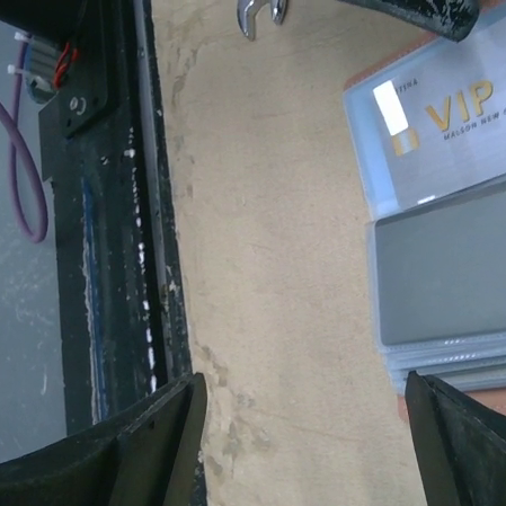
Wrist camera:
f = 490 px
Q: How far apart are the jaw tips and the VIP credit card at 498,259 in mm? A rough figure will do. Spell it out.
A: seventy-nine millimetres
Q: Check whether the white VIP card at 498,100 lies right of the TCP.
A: yes
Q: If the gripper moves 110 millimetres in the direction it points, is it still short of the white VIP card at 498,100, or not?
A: no
